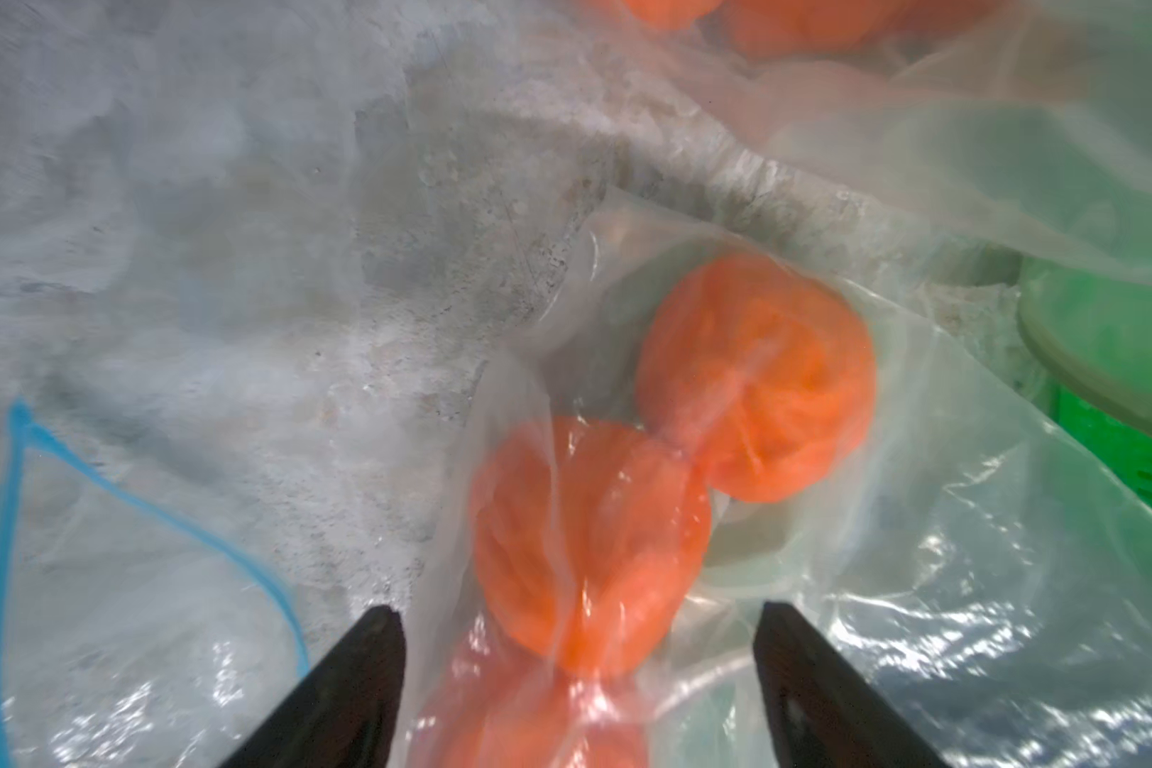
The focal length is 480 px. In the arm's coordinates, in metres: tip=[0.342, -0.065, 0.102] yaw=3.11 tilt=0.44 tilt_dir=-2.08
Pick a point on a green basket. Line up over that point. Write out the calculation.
Green basket: pixel (1138, 458)
Going straight down, the gripper lands at: (528, 467)
Offset right in the image ≈ 0.262 m
Offset up in the image ≈ -0.003 m
Image right, in the arm's axes = (cos(yaw), sin(yaw)) = (cos(3.11), sin(3.11)) = (-1.000, 0.032)
Image up, in the arm's axes = (-sin(yaw), cos(yaw)) = (-0.032, -1.000)
Move = offset right × image right + offset up × image up = 0.262 × (-1.000, 0.032) + (-0.003) × (-0.032, -1.000) = (-0.262, 0.011) m
Target = tip + move = (0.342, -0.065) + (-0.262, 0.011) = (0.080, -0.054) m
Distance to move = √((-0.262)² + 0.011²) = 0.262 m
Already lined up (within 0.02 m)? 0.262 ≥ 0.02, so no
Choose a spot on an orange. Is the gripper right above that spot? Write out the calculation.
Orange: pixel (755, 372)
Going straight down, the gripper lands at: (528, 467)
Offset right in the image ≈ 0.062 m
Offset up in the image ≈ 0.040 m
Image right, in the arm's axes = (cos(yaw), sin(yaw)) = (cos(3.11), sin(3.11)) = (-1.000, 0.032)
Image up, in the arm's axes = (-sin(yaw), cos(yaw)) = (-0.032, -1.000)
Move = offset right × image right + offset up × image up = 0.062 × (-1.000, 0.032) + 0.040 × (-0.032, -1.000) = (-0.063, -0.038) m
Target = tip + move = (0.342, -0.065) + (-0.063, -0.038) = (0.279, -0.103) m
Distance to move = √((-0.063)² + (-0.038)²) = 0.074 m
Lined up (within 0.02 m)? 0.074 ≥ 0.02, so no
